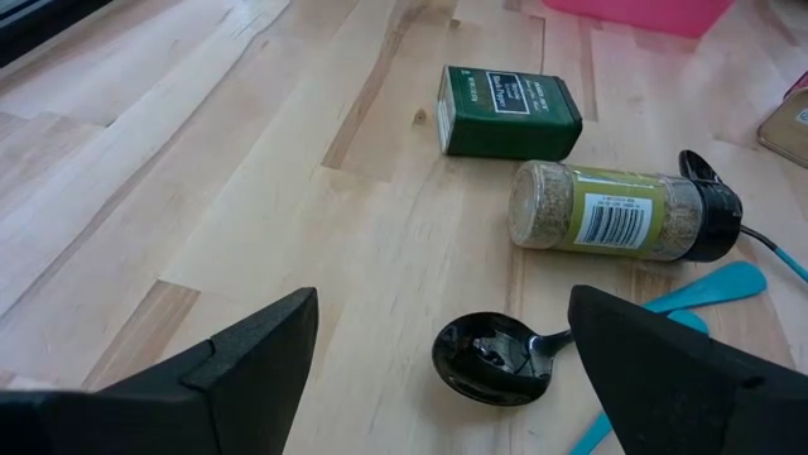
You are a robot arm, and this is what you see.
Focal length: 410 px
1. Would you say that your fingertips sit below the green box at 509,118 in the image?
yes
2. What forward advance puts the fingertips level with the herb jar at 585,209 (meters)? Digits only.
0.087
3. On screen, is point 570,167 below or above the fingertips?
above
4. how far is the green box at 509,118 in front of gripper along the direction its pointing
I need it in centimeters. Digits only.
15.2
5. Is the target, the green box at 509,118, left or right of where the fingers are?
right
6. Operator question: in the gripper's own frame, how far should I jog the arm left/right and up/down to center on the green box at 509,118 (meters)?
right 0.049 and up 0.036
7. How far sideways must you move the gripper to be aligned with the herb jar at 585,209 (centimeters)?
right 7.3
